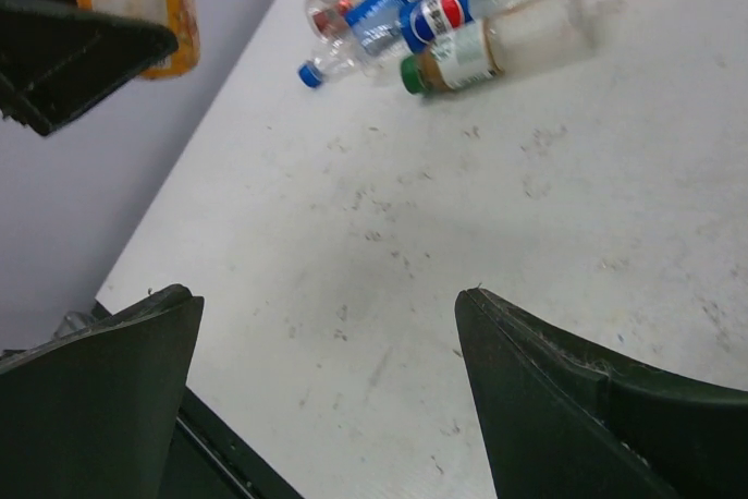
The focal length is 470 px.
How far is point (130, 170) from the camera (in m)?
0.78
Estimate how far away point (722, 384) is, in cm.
26.0
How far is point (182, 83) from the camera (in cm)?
80.9
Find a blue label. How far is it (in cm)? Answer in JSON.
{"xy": [437, 13], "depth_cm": 47.8}
